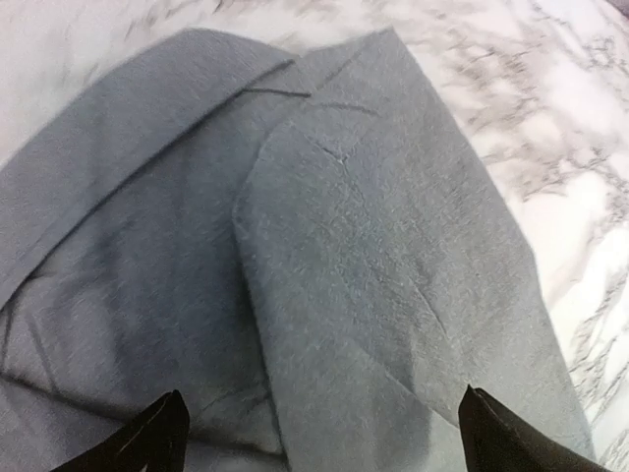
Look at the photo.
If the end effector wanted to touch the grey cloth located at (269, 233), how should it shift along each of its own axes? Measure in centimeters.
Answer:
left 2.0, up 3.9 and forward 5.1
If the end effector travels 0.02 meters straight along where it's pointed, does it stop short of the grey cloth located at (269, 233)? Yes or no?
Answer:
yes
